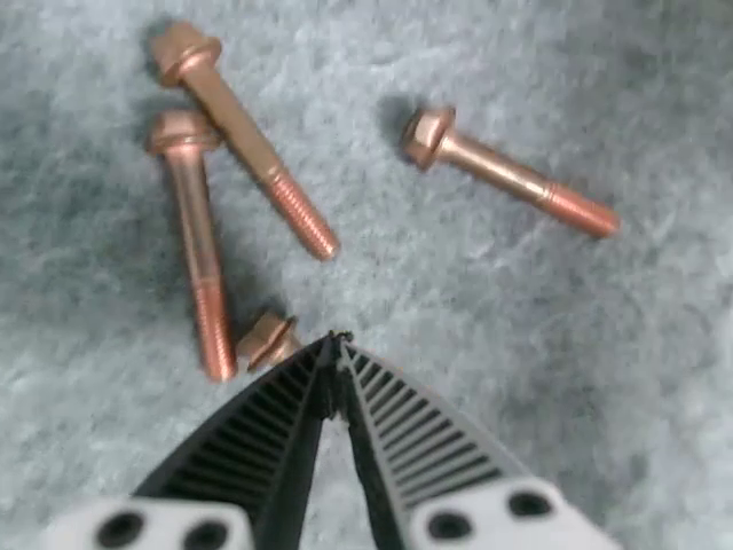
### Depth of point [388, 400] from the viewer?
approximately 10.6 centimeters

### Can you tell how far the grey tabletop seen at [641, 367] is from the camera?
approximately 17.2 centimeters

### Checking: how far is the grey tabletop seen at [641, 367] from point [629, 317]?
approximately 1.7 centimeters

